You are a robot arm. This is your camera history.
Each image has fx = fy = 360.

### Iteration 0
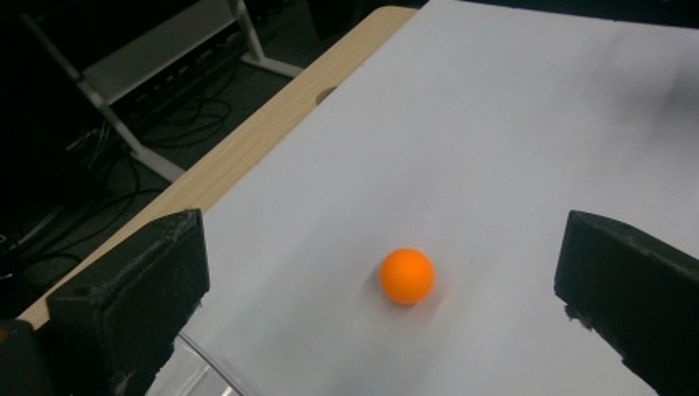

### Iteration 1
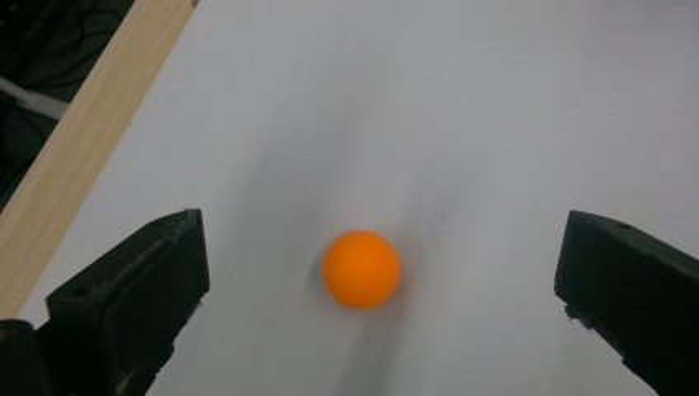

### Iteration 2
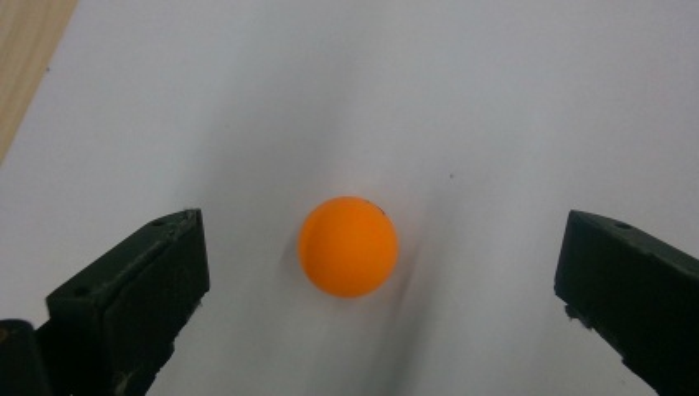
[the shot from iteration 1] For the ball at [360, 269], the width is 4.0 cm.
